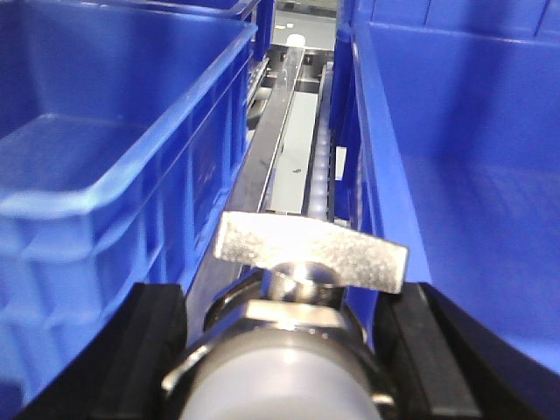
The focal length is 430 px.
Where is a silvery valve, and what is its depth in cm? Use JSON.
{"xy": [311, 257], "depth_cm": 10.3}
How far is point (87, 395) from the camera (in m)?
0.069
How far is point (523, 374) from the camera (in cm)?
7.1
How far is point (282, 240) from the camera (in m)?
0.105
